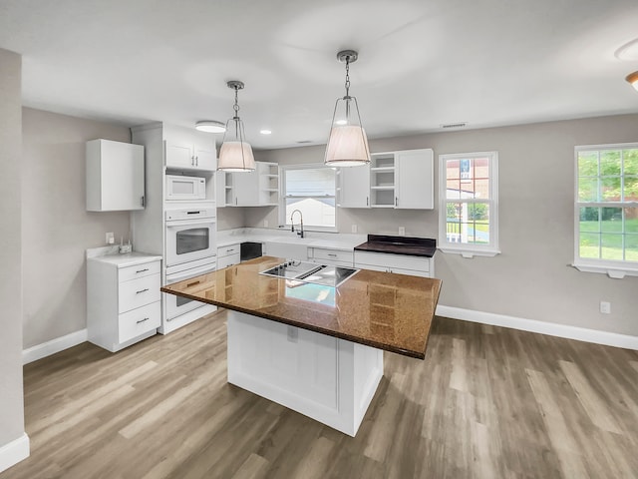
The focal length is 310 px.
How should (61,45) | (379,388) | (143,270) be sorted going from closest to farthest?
(61,45) → (379,388) → (143,270)

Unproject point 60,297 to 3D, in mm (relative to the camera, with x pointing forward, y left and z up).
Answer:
(3215, 2682, -605)

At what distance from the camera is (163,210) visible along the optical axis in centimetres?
351

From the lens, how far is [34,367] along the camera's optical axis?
2.89 metres

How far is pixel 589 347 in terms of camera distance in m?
3.28

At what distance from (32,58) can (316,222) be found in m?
3.65

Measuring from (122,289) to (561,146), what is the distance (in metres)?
4.93

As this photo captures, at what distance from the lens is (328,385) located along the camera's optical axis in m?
2.14

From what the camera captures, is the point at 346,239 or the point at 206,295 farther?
the point at 346,239

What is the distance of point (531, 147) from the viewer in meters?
3.55

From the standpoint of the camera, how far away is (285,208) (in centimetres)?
532

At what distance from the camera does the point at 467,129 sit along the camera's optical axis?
12.5 feet

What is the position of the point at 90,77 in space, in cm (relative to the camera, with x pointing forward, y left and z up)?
(225, 166, 117)

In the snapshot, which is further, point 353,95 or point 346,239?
point 346,239

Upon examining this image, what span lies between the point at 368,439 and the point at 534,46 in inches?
103

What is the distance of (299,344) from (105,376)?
1884 mm

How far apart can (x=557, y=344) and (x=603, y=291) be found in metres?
0.75

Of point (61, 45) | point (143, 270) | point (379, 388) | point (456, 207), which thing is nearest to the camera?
point (61, 45)

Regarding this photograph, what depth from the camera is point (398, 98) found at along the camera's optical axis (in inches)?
106

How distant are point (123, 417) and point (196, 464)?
79 cm

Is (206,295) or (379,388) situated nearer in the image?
(206,295)

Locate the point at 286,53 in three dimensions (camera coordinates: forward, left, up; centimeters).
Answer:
(190, 20, 114)

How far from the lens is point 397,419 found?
221 cm
